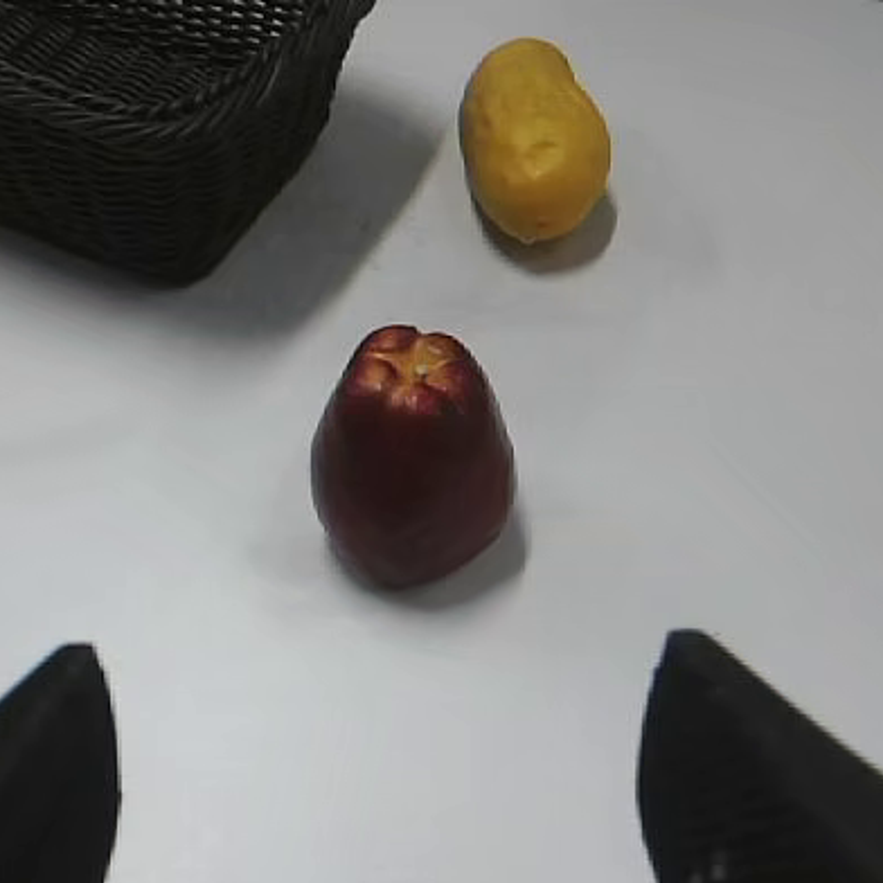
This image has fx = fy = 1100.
the dark red apple at pixel (415, 483) span across: 7 centimeters
